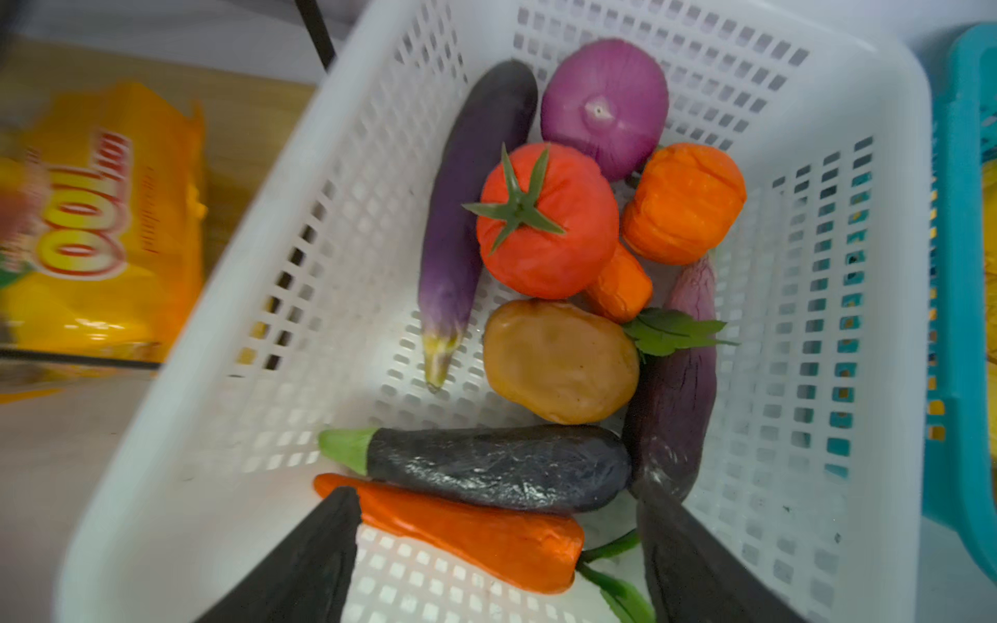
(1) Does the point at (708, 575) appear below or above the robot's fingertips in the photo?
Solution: Below.
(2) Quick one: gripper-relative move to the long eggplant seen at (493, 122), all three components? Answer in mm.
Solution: Right by 4 millimetres / up by 83 millimetres / forward by 175 millimetres.
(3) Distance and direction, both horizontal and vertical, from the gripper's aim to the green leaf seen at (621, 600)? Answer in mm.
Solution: Right by 62 millimetres / down by 104 millimetres.
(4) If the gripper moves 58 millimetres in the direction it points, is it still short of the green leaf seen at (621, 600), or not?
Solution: No.
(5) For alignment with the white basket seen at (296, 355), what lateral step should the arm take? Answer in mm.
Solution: Left by 89 millimetres.
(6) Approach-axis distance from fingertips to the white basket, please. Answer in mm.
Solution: 73 millimetres.
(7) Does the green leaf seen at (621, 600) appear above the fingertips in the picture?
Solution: No.
